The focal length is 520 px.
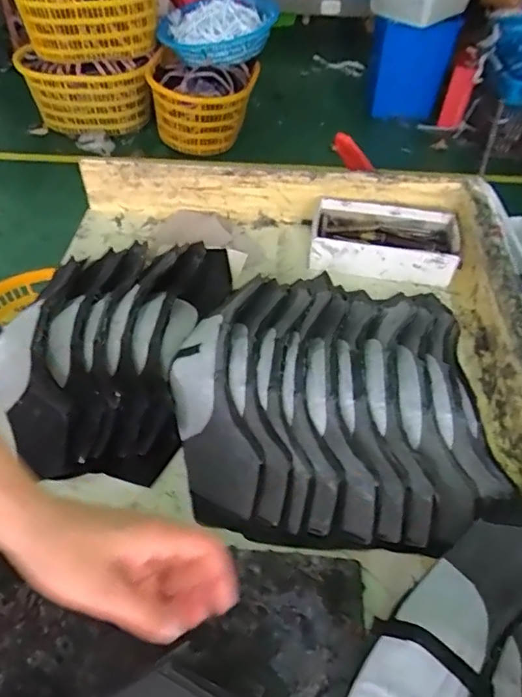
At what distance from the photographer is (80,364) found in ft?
1.721

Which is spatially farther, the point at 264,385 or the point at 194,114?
the point at 194,114

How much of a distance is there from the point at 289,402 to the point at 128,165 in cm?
41.9

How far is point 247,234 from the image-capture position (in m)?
0.740

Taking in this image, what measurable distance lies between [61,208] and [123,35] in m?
0.844

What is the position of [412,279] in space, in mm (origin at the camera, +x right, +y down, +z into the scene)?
(198, -89, 672)

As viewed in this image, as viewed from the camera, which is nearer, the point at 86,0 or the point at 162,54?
the point at 86,0

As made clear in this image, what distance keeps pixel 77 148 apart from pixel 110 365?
2.246 metres

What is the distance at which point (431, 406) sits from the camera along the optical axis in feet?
1.642

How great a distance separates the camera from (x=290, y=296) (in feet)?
2.010

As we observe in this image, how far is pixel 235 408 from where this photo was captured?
1.629 ft

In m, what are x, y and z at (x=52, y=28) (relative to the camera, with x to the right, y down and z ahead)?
(-0.864, -1.323, 2.138)

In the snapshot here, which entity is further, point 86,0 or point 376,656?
point 86,0

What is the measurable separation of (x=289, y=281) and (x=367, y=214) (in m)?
0.157

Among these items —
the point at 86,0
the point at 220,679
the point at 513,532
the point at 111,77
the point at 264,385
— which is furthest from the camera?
the point at 111,77

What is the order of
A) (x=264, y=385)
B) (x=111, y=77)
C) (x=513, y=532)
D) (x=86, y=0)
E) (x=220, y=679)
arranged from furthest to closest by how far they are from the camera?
(x=111, y=77) > (x=86, y=0) > (x=264, y=385) > (x=513, y=532) > (x=220, y=679)

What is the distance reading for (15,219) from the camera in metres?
1.972

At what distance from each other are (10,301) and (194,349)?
3.414 feet

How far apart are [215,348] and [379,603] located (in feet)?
0.881

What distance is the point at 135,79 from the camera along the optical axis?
2.224m

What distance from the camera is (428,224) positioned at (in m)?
0.703

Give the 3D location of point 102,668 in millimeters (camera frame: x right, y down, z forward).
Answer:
(-114, 230, 371)

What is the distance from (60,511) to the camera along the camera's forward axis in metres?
0.316
